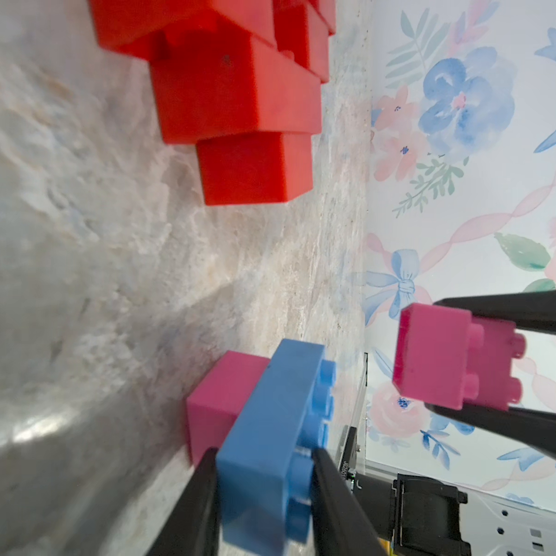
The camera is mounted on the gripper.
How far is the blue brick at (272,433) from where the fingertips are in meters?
0.016 metres
